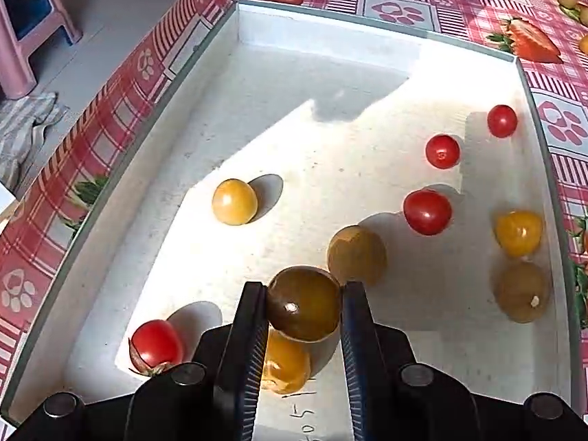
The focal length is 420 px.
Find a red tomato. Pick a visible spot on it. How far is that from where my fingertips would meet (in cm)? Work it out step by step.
Where the fingertips would meet: at (303, 295), depth ≈ 13.1 cm
Red tomato: at (428, 209), depth ≈ 19.2 cm
Ahead = object depth - fingertip depth = 19.2 - 13.1 = 6.1 cm
Right of the fingertips ≈ 5.8 cm
Down from the fingertips ≈ -2.3 cm
Total distance = sqrt(ahead^2 + right^2 + down^2) = sqrt(6.1^2 + 5.8^2 + (-2.3)^2) = 8.7 cm
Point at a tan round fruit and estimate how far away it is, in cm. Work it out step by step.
Pixel: (355, 253)
Edge pixels: (327, 256), (387, 256)
Span in pixels = 387 - 327 = 60 px
Physical span ≈ 2.5 cm
Depth = focal length * physical span / span in pixels = 420 * 2.5 / 60 = 17.5 cm
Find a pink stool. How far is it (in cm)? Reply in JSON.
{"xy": [16, 27], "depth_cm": 105.2}
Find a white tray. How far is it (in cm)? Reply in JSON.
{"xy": [332, 104], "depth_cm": 26.2}
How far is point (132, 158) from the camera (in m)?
0.189
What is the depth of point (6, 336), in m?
0.136
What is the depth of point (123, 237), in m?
0.192
